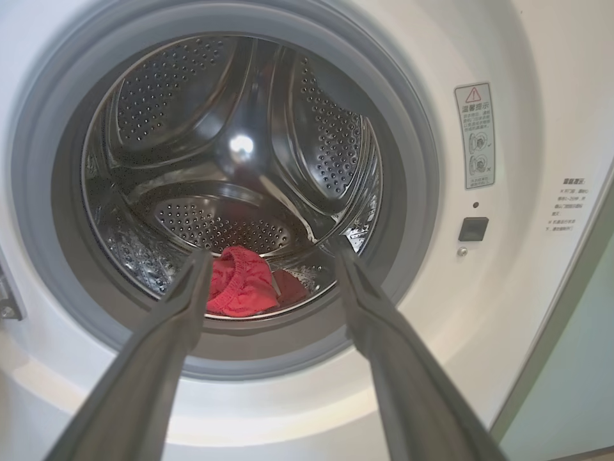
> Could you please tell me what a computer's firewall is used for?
Filtering network traffic to block unwanted access.
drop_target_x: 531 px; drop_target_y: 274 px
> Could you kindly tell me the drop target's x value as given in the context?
531 px
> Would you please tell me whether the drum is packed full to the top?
No, it's mostly empty.
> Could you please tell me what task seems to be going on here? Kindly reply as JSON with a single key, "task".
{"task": "handling laundry at a washing machine"}
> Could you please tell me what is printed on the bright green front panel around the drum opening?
The front panel around the opening is actually white, and it has a grey warning label and some small printed text on it.
> I want to know how far the grey seal at x=35, y=191 is from the camera. Use mm. Return JSON.
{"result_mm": 203}
